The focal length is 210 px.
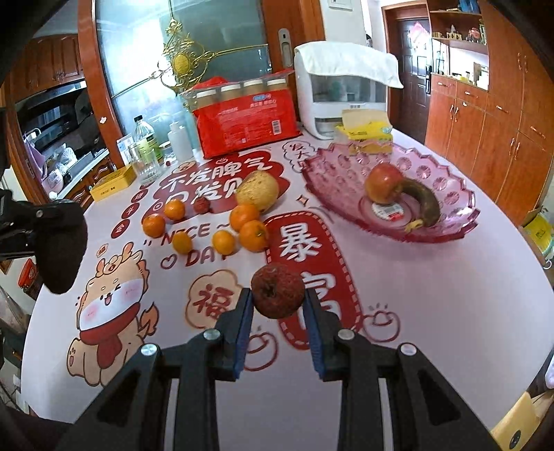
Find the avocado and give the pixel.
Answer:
[64, 243]

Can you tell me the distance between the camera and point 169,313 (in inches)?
9.03

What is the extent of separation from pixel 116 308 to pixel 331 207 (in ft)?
1.087

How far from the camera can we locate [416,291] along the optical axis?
0.207 meters

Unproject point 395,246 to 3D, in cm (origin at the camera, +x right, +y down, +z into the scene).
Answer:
(16.2, 1.0, 26.0)

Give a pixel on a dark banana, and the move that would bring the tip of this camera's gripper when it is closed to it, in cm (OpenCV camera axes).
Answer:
(426,203), offset (21.6, -8.8, 12.2)

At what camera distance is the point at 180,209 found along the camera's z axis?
13.70 inches

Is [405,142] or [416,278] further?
[405,142]

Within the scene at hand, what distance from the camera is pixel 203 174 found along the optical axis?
492 millimetres

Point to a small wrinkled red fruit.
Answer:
[278, 290]

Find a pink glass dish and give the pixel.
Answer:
(322, 163)

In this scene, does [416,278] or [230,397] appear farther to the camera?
[416,278]

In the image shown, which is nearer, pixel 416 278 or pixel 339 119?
pixel 416 278

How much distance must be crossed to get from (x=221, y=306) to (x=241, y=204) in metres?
0.149

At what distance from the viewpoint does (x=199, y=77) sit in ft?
1.719

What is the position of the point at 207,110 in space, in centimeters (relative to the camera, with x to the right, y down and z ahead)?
(-18.4, -33.4, 45.7)

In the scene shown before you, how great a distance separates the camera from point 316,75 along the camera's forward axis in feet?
1.363

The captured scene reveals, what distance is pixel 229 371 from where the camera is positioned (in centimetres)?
6.3

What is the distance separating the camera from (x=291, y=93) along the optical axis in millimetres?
558

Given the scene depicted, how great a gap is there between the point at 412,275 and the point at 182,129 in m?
0.678

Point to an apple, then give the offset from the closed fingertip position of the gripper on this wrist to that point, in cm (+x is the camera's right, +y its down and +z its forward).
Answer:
(383, 187), offset (15.7, -11.3, 15.4)

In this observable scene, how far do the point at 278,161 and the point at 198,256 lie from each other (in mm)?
303
